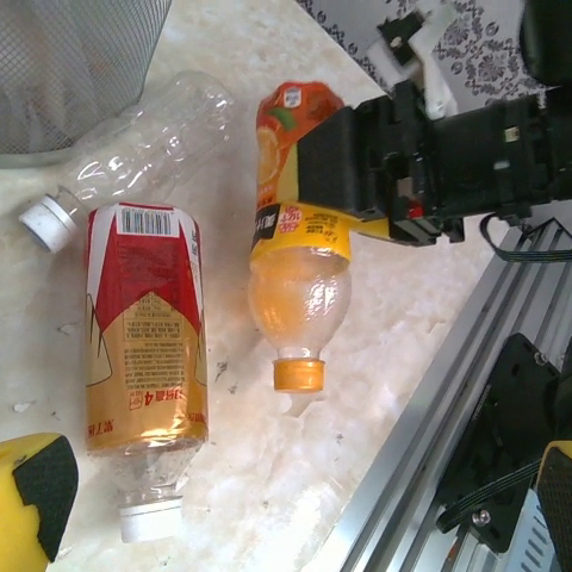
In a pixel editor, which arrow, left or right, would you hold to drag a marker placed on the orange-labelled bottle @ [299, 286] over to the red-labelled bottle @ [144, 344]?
Left.

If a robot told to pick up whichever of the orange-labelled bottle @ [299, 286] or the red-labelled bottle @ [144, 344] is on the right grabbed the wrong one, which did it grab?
The red-labelled bottle.

